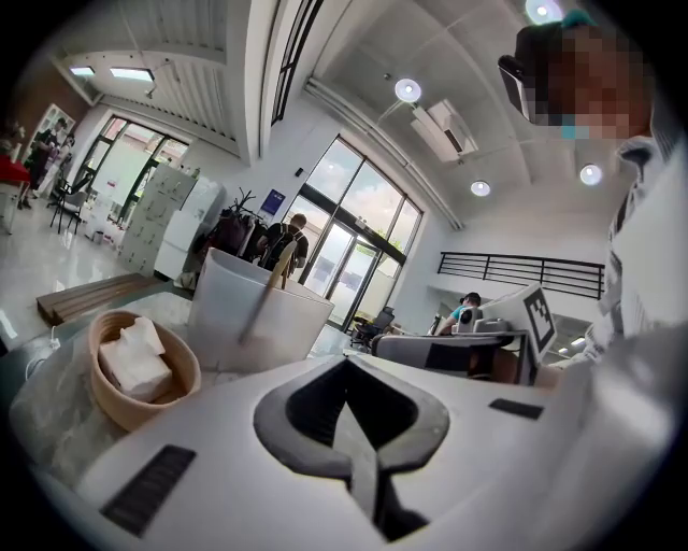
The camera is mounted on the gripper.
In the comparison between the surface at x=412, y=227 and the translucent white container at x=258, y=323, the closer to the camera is the translucent white container at x=258, y=323.
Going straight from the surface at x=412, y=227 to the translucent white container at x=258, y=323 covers 5.45 m.
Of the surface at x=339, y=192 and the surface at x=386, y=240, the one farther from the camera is the surface at x=386, y=240.
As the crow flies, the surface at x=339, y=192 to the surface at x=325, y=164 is 0.76 m.
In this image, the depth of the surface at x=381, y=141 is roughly 3.37 m.
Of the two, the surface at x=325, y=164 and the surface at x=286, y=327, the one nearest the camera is the surface at x=286, y=327.
